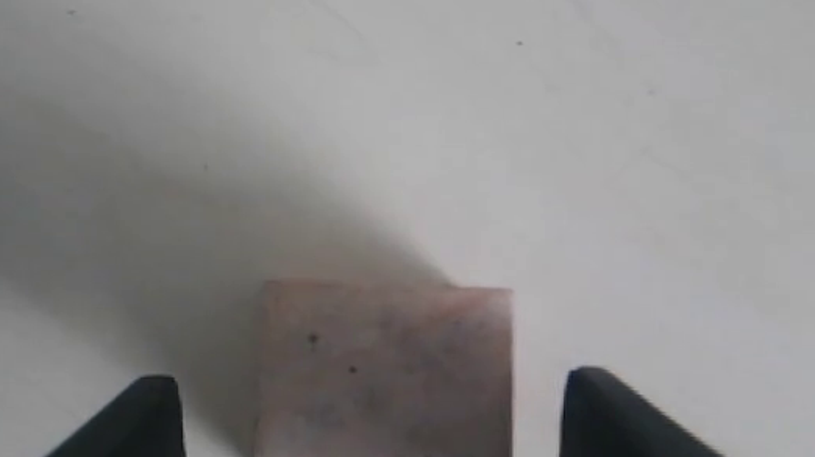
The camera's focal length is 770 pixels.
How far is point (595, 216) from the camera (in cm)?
16.8
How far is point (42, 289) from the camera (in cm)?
15.8
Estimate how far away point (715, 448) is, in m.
0.164
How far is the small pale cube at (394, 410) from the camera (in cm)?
11.9
